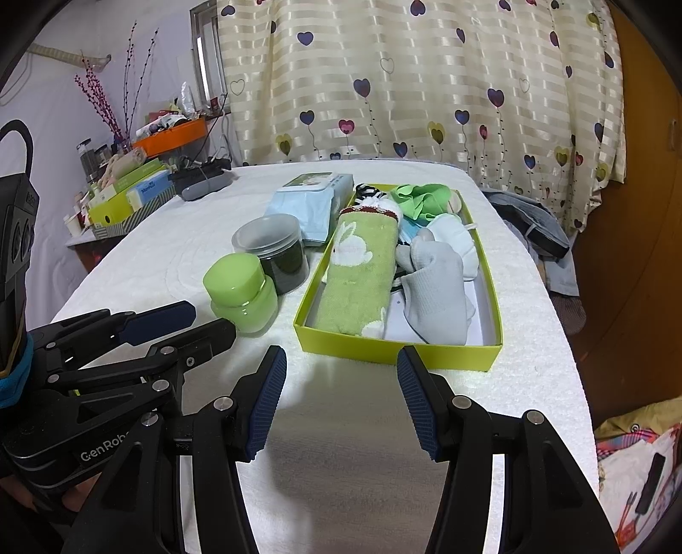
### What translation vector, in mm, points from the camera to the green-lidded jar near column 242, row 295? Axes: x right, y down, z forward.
(-74, 7, 192)

